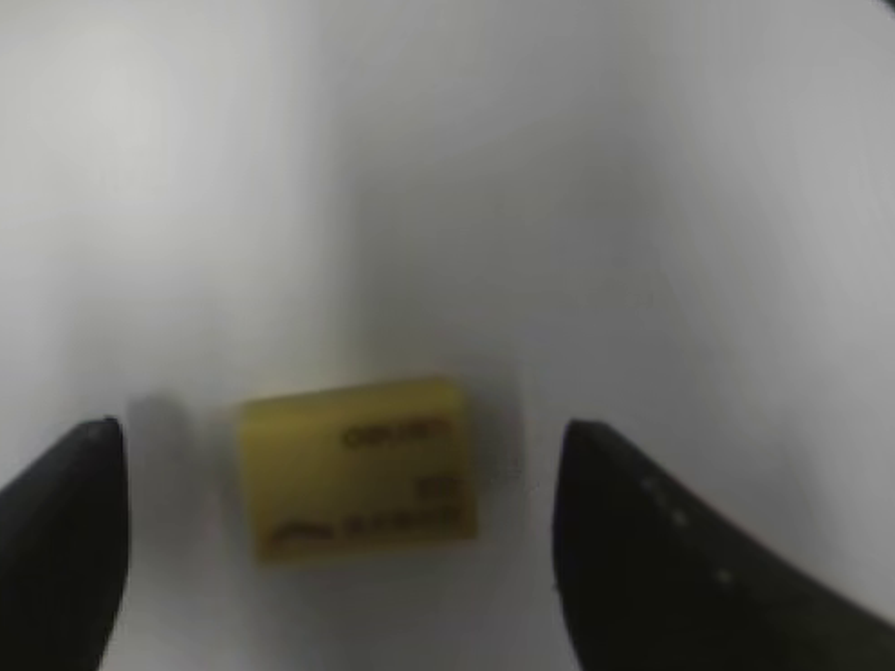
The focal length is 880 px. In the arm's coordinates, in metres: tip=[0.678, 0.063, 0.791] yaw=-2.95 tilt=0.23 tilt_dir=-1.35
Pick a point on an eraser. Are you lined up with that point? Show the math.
Eraser: pixel (359, 466)
Going straight down, the gripper lands at: (335, 473)
Gap right in the image ≈ 0.003 m
Gap up in the image ≈ 0.001 m
Image right, in the arm's axes = (cos(yaw), sin(yaw)) = (cos(-2.95), sin(-2.95)) = (-0.982, -0.190)
Image up, in the arm's axes = (-sin(yaw), cos(yaw)) = (0.190, -0.982)
Move = gap right · image right + gap up · image up = 0.003 · (-0.982, -0.190) + 0.001 · (0.190, -0.982) = (-0.003, -0.002) m
Goal = tip + move = (0.678, 0.063) + (-0.003, -0.002) = (0.675, 0.061) m
Length of the move = √((-0.003)² + (-0.002)²) = 0.004 m
Lined up (within 0.02 m)? 0.004 < 0.02, so yes
